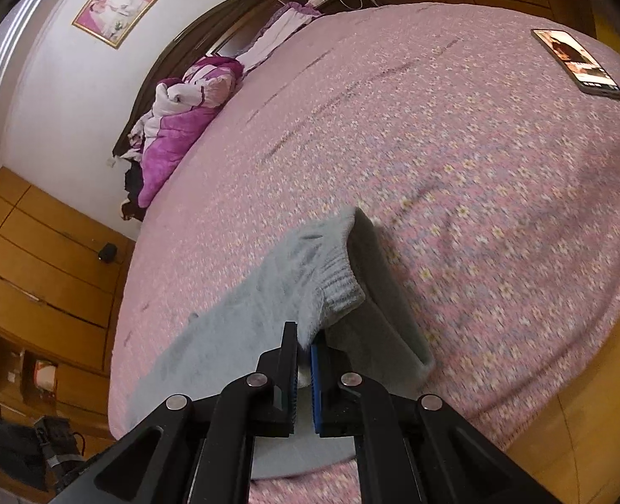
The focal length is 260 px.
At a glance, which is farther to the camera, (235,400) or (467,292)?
(467,292)

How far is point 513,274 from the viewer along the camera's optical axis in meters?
0.127

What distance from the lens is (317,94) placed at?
0.411 metres

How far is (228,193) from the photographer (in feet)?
1.505

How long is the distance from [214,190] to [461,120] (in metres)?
0.489

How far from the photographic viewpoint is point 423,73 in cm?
25.5

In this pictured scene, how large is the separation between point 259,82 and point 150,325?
910mm

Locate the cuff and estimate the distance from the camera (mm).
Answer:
(337,278), 127 mm

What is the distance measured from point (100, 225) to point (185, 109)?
1.882m

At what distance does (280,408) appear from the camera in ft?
0.227

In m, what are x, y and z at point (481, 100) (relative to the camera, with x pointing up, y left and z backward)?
(0.156, -0.175, -0.187)

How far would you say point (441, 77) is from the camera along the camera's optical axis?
23.3 centimetres

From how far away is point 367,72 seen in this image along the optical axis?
33.5cm

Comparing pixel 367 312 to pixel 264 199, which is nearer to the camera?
pixel 367 312

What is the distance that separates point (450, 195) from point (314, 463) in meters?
0.228

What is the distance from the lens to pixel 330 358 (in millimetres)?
92

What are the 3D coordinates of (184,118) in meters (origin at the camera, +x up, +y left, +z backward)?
(0.662, 0.609, -1.042)

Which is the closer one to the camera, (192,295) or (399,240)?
(399,240)
